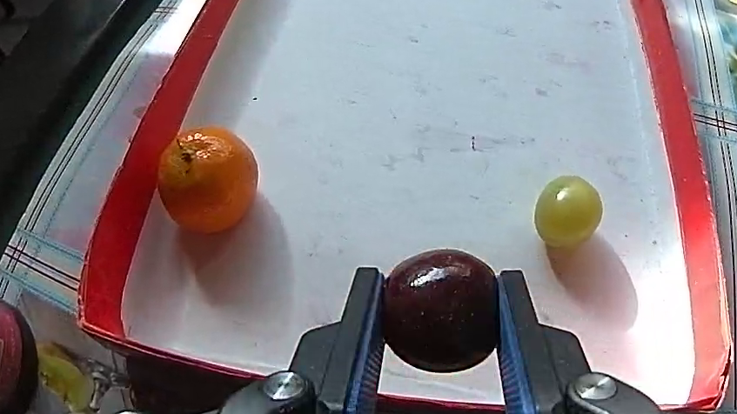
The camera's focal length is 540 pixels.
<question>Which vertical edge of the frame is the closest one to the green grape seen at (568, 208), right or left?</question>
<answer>right</answer>
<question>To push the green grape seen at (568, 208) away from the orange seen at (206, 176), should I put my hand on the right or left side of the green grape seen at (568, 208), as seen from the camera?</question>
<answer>left</answer>
